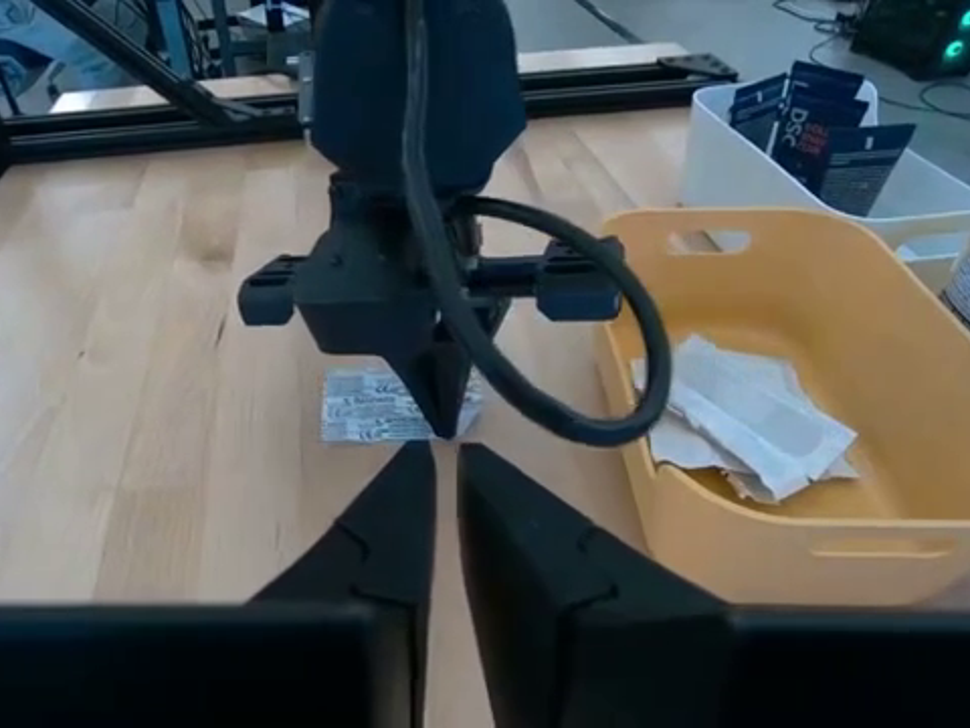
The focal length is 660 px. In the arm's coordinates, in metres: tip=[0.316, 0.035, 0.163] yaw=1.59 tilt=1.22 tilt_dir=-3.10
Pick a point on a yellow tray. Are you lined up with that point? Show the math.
Yellow tray: at (811, 300)
Going straight down, the gripper lands: below the image
Offset right in the image ≈ 0.215 m
Offset up in the image ≈ 0.228 m
Image right, in the arm's axes = (cos(yaw), sin(yaw)) = (cos(1.59), sin(1.59)) = (-0.019, 1.000)
Image up, in the arm's axes = (-sin(yaw), cos(yaw)) = (-1.000, -0.019)
Move = offset right × image right + offset up × image up = 0.215 × (-0.019, 1.000) + 0.228 × (-1.000, -0.019) = (-0.232, 0.211) m
New position = tip + move = (0.316, 0.035) + (-0.232, 0.211) = (0.084, 0.246) m
Distance to move = √((-0.232)² + 0.211²) = 0.314 m
Lined up (within 0.02 m)? 0.314 ≥ 0.02, so no
